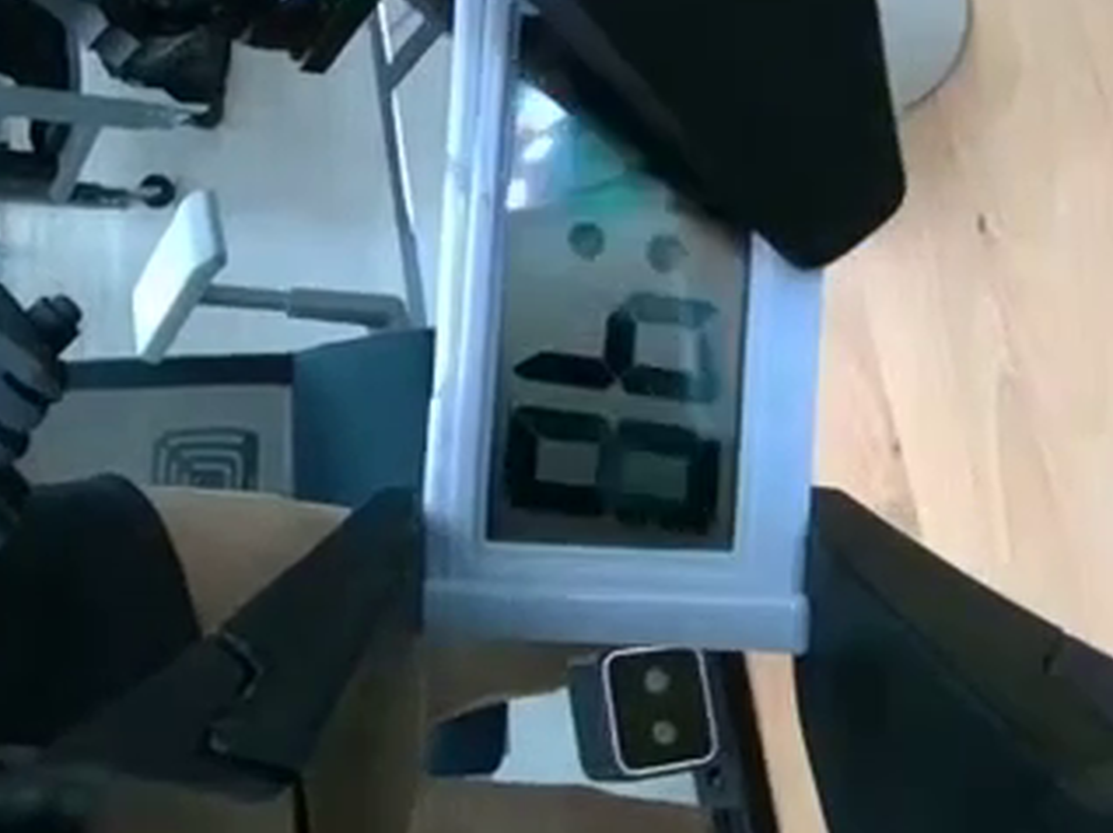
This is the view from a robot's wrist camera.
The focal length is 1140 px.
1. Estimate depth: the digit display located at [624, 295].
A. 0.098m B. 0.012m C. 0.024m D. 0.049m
A
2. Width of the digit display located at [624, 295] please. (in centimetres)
2.1cm.
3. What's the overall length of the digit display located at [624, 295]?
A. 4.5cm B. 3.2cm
B
